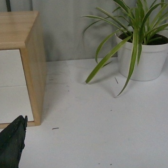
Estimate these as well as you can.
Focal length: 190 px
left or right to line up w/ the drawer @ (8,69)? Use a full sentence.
In the photo, the drawer @ (8,69) is found to the left of the gripper.
